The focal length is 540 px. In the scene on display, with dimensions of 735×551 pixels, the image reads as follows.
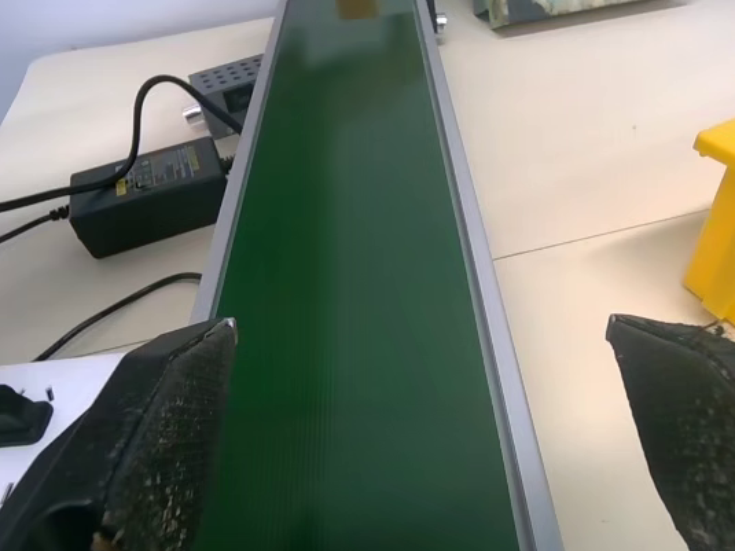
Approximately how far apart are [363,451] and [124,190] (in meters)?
0.247

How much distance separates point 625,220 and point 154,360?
0.869 feet

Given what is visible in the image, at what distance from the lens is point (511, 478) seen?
12.4cm

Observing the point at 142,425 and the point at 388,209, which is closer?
the point at 142,425

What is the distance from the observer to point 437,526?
0.388 feet

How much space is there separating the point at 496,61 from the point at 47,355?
0.368m

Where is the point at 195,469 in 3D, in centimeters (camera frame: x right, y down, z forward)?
(-2.5, 2.8, 7.8)

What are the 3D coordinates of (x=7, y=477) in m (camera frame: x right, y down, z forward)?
(-0.129, 0.073, 0.194)

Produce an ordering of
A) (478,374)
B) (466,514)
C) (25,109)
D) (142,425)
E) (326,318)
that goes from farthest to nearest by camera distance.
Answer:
(25,109), (326,318), (478,374), (466,514), (142,425)

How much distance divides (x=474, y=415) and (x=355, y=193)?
103 mm

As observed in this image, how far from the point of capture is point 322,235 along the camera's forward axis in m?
0.193

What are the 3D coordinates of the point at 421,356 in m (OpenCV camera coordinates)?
(0.015, 0.023, 0.151)

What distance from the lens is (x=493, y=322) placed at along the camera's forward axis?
157 mm

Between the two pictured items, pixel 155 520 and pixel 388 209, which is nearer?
pixel 155 520

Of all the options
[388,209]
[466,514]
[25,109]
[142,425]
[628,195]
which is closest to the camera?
[142,425]

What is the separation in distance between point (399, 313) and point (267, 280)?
0.154 ft

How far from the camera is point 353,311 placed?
0.545ft

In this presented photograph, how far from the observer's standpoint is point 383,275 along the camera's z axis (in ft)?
0.574

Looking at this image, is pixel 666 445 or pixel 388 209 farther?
pixel 388 209

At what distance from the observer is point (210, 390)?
8.8cm

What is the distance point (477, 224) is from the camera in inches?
7.39

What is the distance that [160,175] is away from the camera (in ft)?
1.058

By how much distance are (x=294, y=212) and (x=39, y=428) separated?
0.412 ft
